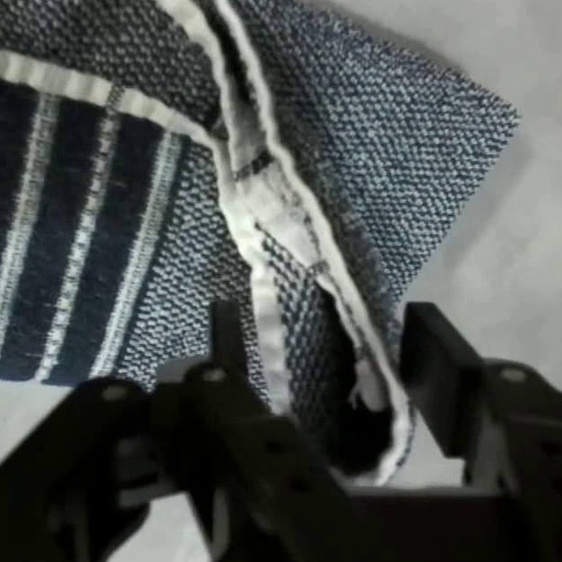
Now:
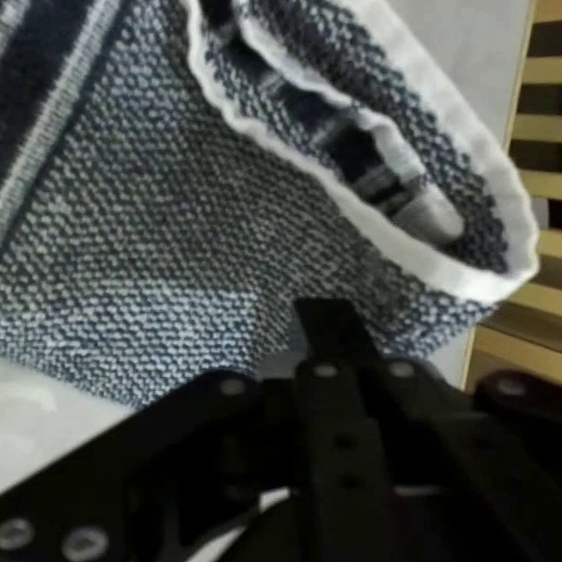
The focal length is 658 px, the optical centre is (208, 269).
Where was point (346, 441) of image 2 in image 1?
on the gripper
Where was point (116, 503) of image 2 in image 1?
on the gripper
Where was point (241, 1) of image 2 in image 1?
[266, 131]
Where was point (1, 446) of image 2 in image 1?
hidden
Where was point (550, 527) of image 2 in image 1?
on the gripper
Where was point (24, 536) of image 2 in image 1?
on the gripper
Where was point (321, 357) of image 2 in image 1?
on the gripper
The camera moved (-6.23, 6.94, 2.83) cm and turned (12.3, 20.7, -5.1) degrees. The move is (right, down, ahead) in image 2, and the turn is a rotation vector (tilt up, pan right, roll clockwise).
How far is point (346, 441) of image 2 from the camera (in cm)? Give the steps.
In image 1: it moves with the camera, so can't triangulate
Depth ≈ 9.8 cm
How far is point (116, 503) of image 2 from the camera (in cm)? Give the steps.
In image 1: it moves with the camera, so can't triangulate
Depth ≈ 9.2 cm
